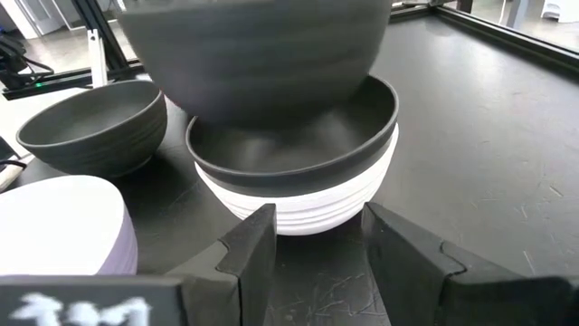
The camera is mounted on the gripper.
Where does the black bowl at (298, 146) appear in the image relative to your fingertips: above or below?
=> above
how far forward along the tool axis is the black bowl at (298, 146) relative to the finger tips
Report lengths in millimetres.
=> around 166 millimeters
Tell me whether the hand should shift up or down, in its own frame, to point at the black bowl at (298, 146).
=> down
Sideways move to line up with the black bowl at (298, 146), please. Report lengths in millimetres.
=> left: 4 millimeters
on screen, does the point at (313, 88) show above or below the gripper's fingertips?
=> above
